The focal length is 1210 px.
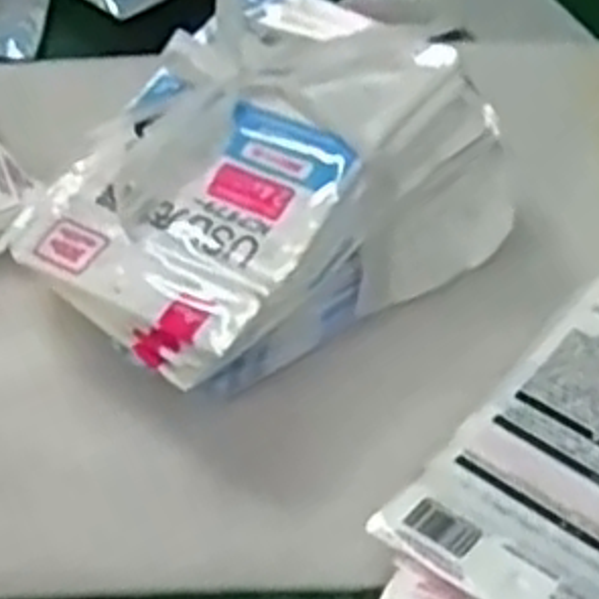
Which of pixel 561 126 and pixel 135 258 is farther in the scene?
pixel 561 126

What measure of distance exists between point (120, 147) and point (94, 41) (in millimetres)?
148

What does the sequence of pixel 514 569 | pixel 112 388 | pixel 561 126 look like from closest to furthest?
pixel 514 569, pixel 112 388, pixel 561 126

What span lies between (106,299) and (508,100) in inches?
7.33

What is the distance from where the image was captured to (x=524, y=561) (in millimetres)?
362

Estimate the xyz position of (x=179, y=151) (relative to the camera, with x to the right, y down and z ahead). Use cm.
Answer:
(-4.2, -5.3, 43.2)

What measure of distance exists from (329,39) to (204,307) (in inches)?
4.65

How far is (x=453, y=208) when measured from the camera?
0.460m

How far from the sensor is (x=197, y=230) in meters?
0.417

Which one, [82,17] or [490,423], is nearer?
[490,423]

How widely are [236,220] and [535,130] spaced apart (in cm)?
14.6

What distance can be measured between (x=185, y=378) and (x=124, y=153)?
0.091 metres

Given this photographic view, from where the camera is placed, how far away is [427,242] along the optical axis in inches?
17.91

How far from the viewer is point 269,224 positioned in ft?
1.350

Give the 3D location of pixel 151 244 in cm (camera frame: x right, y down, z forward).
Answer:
(-5.0, -1.9, 41.4)

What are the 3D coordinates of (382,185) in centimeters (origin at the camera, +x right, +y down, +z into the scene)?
(2.9, -3.9, 41.3)

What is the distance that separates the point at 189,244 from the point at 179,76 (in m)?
0.072

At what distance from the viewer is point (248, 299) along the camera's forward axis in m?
0.391

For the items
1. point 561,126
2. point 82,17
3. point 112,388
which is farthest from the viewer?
point 82,17

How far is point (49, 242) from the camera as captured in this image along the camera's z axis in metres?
0.425

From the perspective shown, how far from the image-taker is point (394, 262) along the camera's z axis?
44.8cm

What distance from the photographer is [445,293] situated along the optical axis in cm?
45.6

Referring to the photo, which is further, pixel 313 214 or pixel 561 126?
pixel 561 126
